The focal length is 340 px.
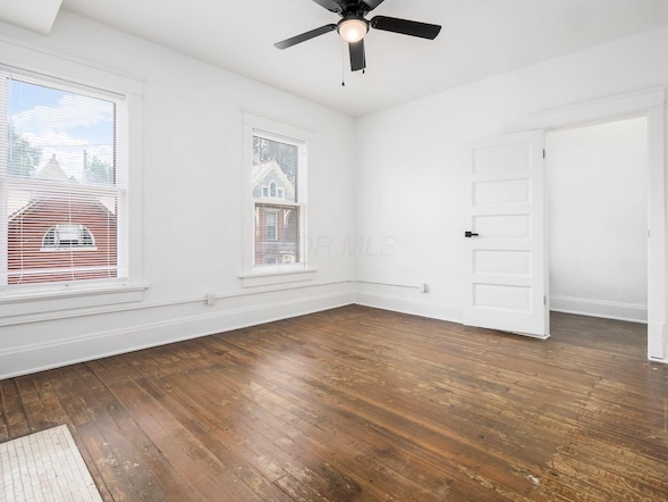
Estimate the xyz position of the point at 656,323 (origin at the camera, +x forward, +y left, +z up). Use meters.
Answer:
(3.14, -2.85, -0.64)

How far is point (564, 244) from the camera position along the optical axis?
5115mm

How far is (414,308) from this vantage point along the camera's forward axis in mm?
4862

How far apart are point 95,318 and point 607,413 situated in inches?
154

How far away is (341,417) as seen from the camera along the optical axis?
2.09 meters

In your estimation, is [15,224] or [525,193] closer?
[15,224]

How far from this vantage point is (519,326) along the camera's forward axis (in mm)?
3845

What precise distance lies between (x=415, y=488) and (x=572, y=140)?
5.31 metres

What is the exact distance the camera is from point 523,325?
12.5ft

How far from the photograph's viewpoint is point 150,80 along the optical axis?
130 inches

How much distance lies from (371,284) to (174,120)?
349 cm

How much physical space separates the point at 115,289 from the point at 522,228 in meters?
4.17

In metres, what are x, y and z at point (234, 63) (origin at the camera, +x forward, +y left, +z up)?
(3.70, 1.10, 2.06)

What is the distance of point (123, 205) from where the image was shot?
3165 millimetres

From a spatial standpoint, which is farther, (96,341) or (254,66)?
(254,66)

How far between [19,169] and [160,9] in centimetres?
173

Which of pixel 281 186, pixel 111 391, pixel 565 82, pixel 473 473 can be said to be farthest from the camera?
pixel 281 186

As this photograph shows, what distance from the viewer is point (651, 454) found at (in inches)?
69.9

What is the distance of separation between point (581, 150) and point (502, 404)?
14.1 ft

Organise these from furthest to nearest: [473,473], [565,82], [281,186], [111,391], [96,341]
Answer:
[281,186], [565,82], [96,341], [111,391], [473,473]

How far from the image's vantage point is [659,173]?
123 inches

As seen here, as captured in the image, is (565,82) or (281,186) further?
(281,186)

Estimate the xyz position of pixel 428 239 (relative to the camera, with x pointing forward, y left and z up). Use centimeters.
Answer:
(475, -129, 17)
